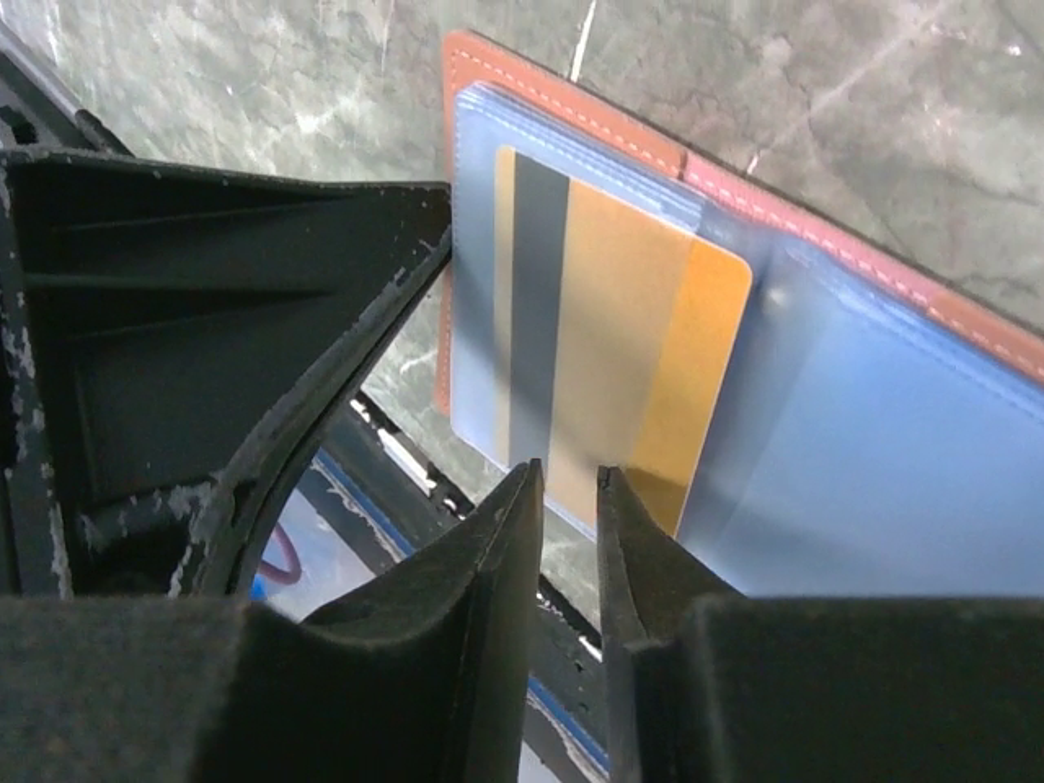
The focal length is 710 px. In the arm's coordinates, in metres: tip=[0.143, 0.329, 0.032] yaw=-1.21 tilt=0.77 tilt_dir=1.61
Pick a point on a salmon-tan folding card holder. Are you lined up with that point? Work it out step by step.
Salmon-tan folding card holder: pixel (881, 449)
Going straight down, the gripper lands at: (600, 452)
Error right in the image ≈ 0.054 m
Error up in the image ≈ 0.029 m
Image right, in the arm's axes = (cos(yaw), sin(yaw)) = (cos(-1.21), sin(-1.21)) = (0.353, -0.936)
Image up, in the arm's axes = (-sin(yaw), cos(yaw)) = (0.936, 0.353)
Move = error right × image right + error up × image up = 0.054 × (0.353, -0.936) + 0.029 × (0.936, 0.353) = (0.046, -0.040) m
Goal = tip + move = (0.143, 0.329) + (0.046, -0.040) = (0.189, 0.289) m
Length of the move = √(0.046² + (-0.040)²) = 0.061 m
Lined up (within 0.02 m)? 0.061 ≥ 0.02, so no
